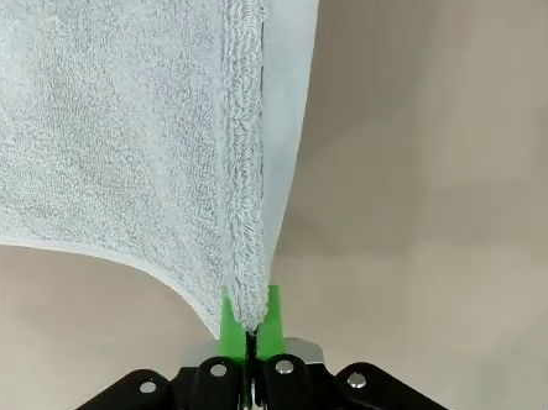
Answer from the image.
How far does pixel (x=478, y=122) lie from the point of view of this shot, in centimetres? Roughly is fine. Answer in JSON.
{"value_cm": 20}
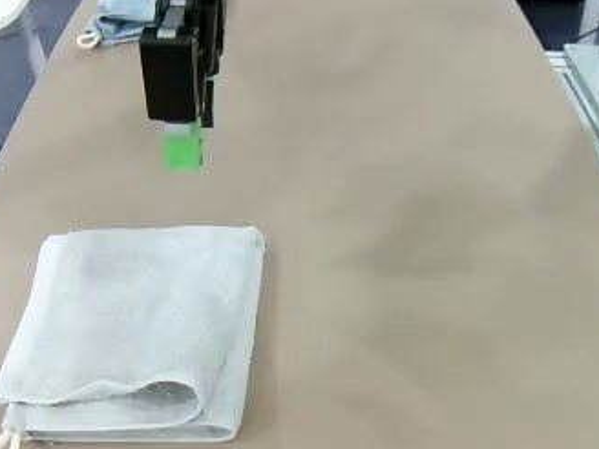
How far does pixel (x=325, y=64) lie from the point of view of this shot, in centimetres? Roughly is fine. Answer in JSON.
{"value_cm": 72}
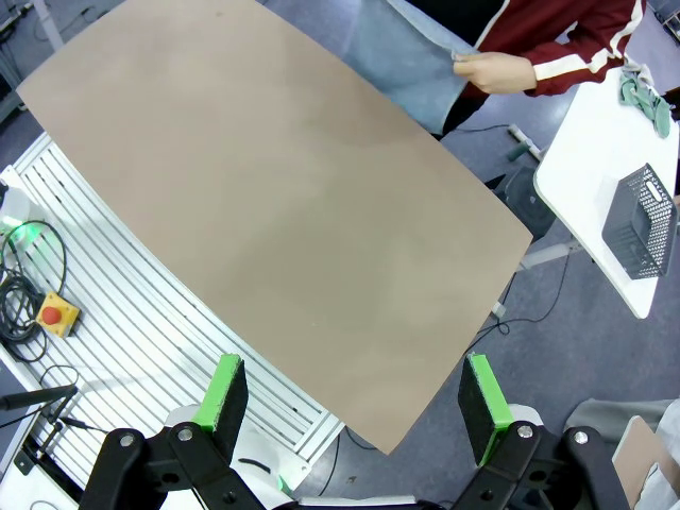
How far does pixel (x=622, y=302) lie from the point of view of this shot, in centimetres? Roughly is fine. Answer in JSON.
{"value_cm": 202}
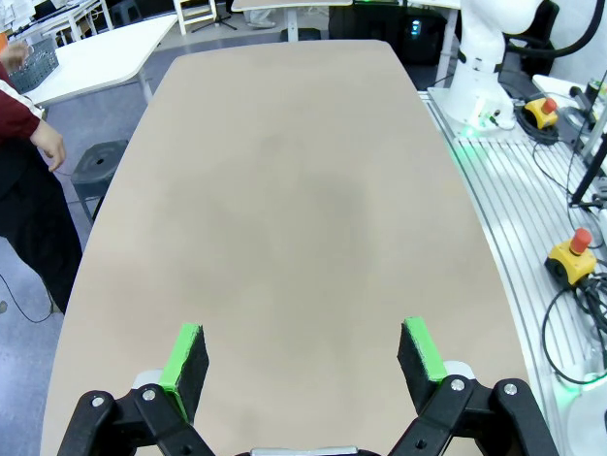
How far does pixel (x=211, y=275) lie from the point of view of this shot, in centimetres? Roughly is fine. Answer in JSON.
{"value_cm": 44}
